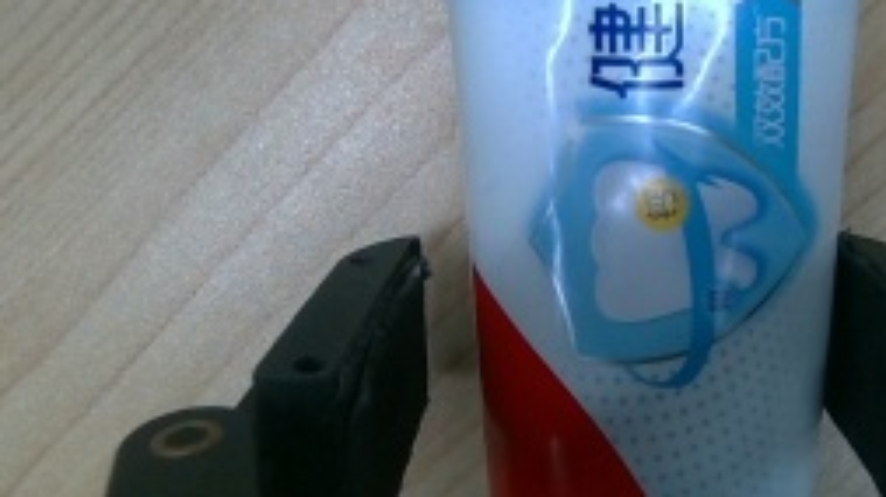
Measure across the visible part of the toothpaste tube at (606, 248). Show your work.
True size ~ 3.6 cm
Endpoints: (474, 248), (831, 248)
Size in pixels = 831 - 474 = 357 px
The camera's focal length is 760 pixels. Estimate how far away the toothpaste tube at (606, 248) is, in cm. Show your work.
Depth = focal length * true size / size in pixels = 760 * 3.6 / 357 = 7.7 cm
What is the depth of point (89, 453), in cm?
11.9
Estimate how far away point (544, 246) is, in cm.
8.2
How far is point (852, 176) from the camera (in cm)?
10.4
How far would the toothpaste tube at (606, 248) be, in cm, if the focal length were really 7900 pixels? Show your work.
Depth = focal length * true size / size in pixels = 7900 * 3.6 / 357 = 79.7 cm
